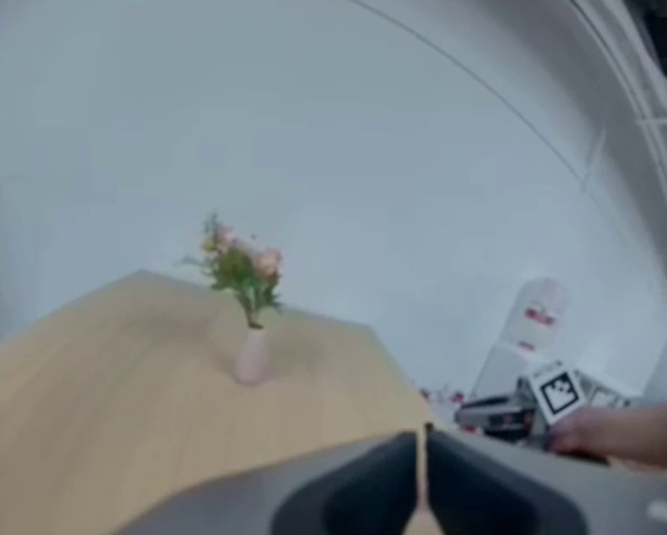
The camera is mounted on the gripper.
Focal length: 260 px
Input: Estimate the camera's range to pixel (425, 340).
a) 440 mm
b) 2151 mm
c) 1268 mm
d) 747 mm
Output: c
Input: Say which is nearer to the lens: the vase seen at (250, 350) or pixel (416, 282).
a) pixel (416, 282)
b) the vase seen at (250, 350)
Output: b
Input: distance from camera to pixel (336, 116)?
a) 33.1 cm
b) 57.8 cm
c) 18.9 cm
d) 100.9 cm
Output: d
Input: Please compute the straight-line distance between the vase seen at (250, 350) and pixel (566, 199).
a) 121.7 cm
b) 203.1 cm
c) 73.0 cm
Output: b
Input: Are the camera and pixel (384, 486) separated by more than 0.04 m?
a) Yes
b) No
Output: a
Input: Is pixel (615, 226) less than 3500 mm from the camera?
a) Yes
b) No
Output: a
